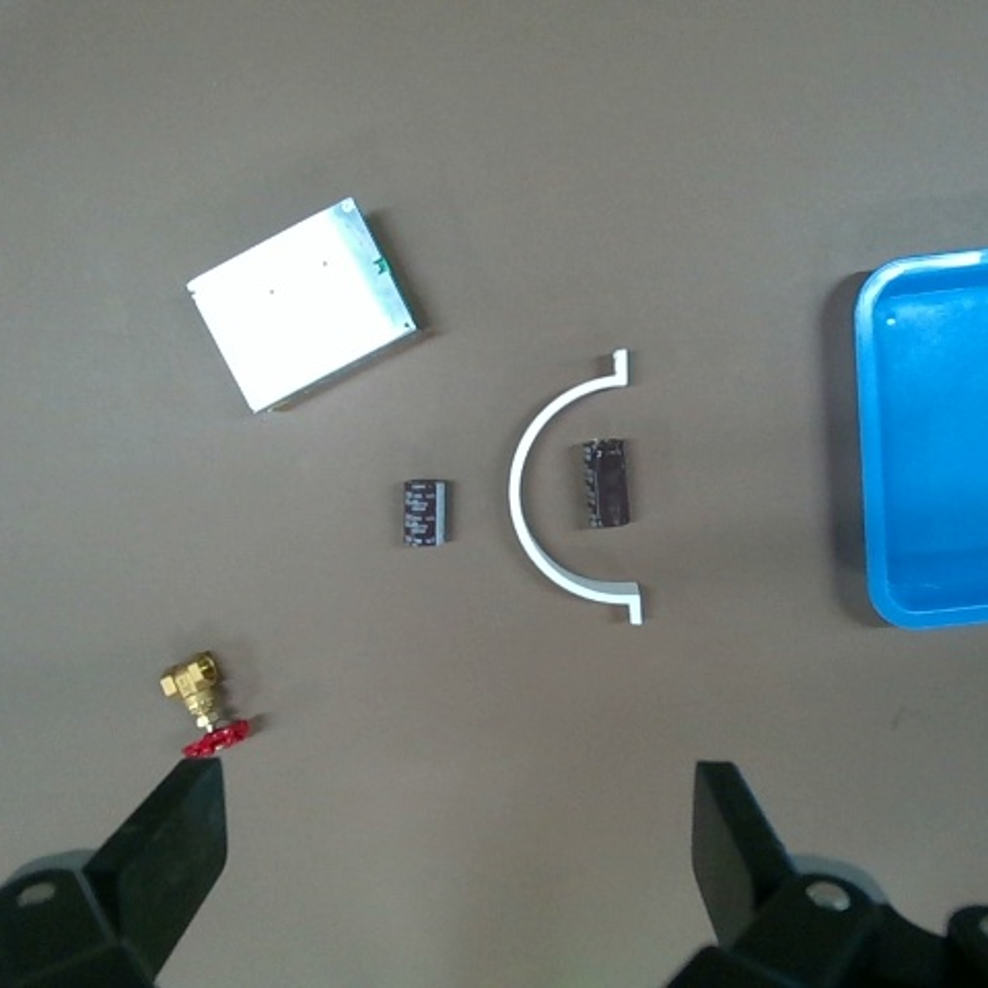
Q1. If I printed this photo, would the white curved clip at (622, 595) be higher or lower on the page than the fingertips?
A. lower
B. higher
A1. B. higher

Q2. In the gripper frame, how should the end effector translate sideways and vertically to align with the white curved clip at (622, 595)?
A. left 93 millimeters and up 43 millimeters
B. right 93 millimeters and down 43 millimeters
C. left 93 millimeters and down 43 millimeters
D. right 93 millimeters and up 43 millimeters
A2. B. right 93 millimeters and down 43 millimeters

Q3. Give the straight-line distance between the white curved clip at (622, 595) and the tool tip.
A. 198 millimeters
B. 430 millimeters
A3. B. 430 millimeters

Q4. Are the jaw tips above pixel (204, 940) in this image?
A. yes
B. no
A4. A. yes

